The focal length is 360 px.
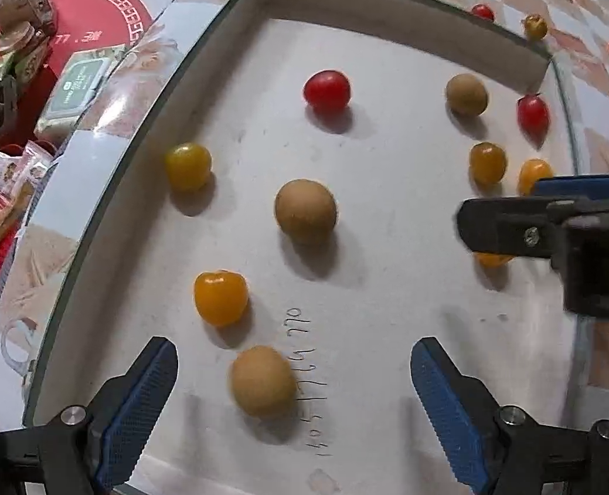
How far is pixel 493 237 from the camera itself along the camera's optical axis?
0.356 ft

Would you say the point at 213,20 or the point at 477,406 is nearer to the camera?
the point at 477,406

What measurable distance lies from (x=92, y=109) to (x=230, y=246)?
0.131 metres

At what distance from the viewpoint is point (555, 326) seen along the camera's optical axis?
14.0 centimetres

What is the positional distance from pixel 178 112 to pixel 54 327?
11.5 cm

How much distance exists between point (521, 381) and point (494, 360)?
0.069 feet

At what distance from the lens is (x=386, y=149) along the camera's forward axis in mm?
176

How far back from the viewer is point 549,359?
5.39 inches

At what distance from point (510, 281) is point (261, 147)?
5.52 inches

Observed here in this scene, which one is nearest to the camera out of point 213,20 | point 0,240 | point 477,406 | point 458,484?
point 477,406

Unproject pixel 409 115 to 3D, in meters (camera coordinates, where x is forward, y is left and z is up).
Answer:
(0.185, -0.058, 0.073)

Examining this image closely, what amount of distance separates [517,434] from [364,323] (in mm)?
88

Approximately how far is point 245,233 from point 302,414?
3.17 inches

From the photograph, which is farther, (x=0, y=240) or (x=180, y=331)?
(x=0, y=240)

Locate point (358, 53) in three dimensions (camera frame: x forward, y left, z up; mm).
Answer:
(200, -34, 120)

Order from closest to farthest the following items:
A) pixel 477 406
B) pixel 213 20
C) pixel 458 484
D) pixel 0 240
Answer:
pixel 477 406 → pixel 458 484 → pixel 213 20 → pixel 0 240

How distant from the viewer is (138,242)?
15.3cm

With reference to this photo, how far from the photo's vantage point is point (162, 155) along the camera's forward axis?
6.34 inches

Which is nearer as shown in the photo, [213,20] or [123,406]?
[123,406]

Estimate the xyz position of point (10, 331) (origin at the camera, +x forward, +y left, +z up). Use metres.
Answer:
(0.139, 0.153, -0.044)

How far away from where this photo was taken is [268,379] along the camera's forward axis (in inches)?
4.63

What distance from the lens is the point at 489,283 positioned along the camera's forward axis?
157mm

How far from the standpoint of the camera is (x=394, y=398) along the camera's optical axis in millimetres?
138
